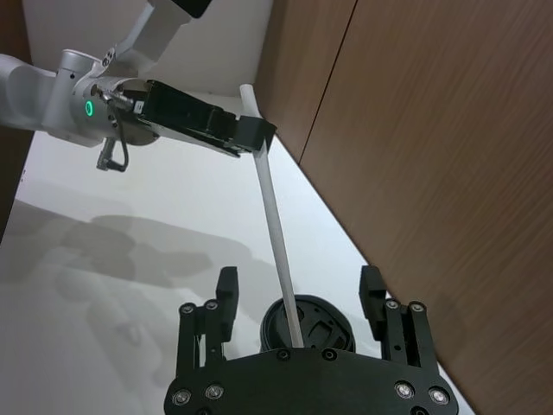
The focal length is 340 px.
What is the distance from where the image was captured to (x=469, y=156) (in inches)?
15.33

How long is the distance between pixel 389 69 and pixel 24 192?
0.553 m

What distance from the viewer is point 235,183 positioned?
0.623m

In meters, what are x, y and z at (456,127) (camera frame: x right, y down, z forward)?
(0.213, -0.096, 0.403)

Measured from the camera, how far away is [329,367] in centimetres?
11.7

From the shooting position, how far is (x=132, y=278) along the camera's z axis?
1.362ft

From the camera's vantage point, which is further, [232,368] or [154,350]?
[154,350]

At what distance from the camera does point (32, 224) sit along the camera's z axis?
1.435 feet

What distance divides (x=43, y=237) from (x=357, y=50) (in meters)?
0.539

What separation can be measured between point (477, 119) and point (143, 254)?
1.436 feet

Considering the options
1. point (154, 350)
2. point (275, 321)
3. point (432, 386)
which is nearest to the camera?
point (432, 386)

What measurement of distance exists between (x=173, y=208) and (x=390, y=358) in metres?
0.451

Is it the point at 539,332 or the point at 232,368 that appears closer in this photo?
the point at 232,368

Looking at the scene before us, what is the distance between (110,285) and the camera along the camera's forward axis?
1.308 feet

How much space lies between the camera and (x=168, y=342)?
36.6 cm

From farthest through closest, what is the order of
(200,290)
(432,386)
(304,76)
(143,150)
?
(304,76)
(143,150)
(200,290)
(432,386)

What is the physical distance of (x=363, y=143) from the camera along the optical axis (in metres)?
0.557

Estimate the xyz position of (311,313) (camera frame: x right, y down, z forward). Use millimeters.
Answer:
(31, 99, 316)

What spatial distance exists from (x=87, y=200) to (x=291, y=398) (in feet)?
1.591

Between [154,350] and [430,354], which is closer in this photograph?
[430,354]

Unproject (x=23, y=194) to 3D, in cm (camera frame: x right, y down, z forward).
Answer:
(-35.7, -1.9, 47.2)

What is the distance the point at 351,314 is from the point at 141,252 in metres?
0.296

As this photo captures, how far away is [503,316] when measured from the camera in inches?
14.35
